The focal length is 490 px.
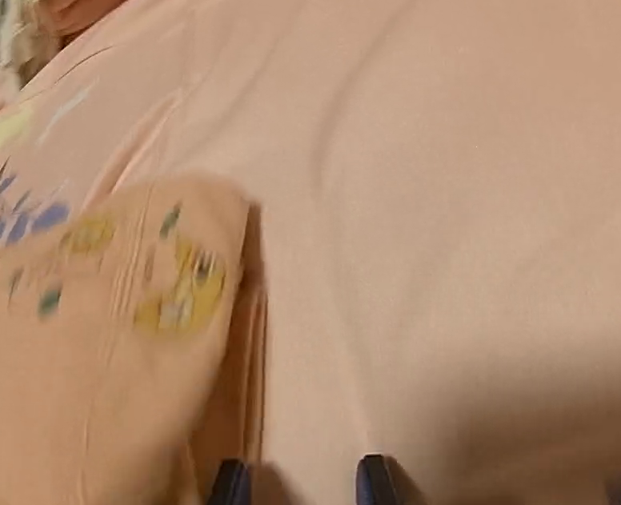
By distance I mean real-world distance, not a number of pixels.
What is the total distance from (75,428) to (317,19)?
0.211 metres

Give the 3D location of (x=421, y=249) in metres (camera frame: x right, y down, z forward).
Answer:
(0.029, -0.001, 0.128)

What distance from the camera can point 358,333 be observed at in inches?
4.81

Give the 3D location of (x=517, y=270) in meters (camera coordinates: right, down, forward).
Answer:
(0.050, 0.003, 0.112)

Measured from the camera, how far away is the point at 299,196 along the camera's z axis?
0.526 ft

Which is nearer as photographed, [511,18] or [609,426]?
[609,426]

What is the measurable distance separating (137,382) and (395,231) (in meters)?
0.078

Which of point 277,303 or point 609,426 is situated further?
point 277,303

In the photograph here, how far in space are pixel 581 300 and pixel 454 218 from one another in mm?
41

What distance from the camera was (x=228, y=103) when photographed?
0.218 meters

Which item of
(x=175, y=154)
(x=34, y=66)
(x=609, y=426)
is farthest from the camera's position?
(x=34, y=66)

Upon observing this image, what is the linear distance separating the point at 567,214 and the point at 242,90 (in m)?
0.155

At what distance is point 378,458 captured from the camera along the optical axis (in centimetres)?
9.7

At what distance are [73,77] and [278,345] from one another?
0.378 meters

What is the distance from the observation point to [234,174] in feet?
0.603

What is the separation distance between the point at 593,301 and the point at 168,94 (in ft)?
0.775

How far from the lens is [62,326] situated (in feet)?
0.432

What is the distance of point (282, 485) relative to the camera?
0.353 ft

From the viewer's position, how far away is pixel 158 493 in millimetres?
96

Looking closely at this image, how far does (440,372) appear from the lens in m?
0.107

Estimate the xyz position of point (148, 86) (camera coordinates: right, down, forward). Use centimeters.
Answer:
(-9.8, -10.7, 28.4)

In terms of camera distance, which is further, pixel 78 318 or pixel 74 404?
pixel 78 318

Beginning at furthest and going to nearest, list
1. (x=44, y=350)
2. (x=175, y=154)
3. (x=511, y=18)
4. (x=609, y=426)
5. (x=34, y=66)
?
(x=34, y=66) > (x=175, y=154) > (x=511, y=18) > (x=44, y=350) > (x=609, y=426)
